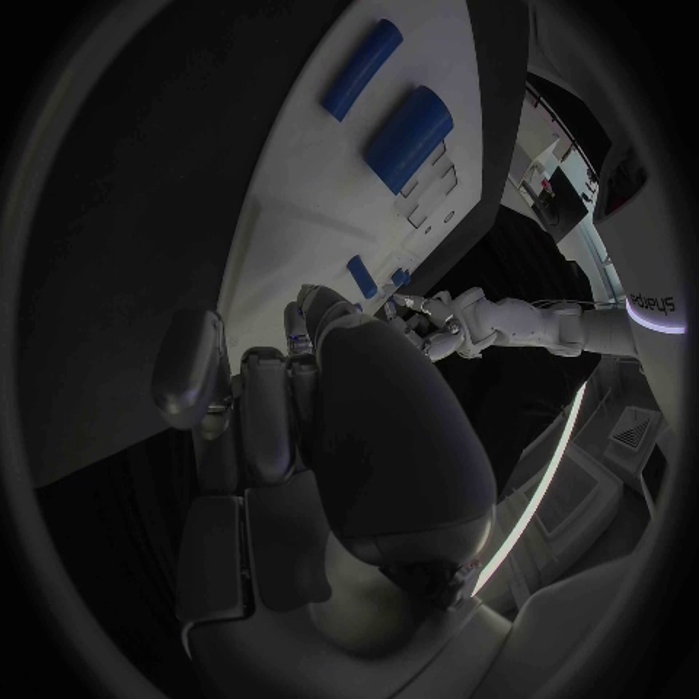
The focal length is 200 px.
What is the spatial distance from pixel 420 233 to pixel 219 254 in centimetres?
25.5

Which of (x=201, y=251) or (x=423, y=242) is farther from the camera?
(x=423, y=242)

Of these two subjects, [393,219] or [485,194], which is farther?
[485,194]

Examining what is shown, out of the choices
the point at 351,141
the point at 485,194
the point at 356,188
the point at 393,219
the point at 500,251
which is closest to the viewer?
the point at 351,141

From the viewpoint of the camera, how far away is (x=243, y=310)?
0.144 m

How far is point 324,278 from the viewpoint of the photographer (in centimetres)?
18.8

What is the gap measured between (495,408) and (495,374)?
0.169 meters

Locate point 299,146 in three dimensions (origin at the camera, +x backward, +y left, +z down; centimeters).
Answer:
(-8.2, 2.4, -8.7)

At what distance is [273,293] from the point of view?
15.5 centimetres

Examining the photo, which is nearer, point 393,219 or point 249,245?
point 249,245

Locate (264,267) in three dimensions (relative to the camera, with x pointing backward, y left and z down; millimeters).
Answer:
(-127, 57, -46)

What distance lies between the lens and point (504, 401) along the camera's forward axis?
97.7cm

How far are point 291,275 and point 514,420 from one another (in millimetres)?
1417

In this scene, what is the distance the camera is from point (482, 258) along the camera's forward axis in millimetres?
1173

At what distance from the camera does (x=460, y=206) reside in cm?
26.2

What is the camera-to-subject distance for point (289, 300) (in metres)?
0.178

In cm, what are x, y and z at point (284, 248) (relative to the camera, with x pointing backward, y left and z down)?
(-12.6, 4.2, -5.6)

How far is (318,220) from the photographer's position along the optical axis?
0.130m

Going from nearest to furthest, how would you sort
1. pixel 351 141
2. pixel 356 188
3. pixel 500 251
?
pixel 351 141
pixel 356 188
pixel 500 251

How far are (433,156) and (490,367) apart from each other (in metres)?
1.251

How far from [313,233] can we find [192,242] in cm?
8.3

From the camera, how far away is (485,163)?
0.195 meters

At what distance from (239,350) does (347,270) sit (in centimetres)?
14.1
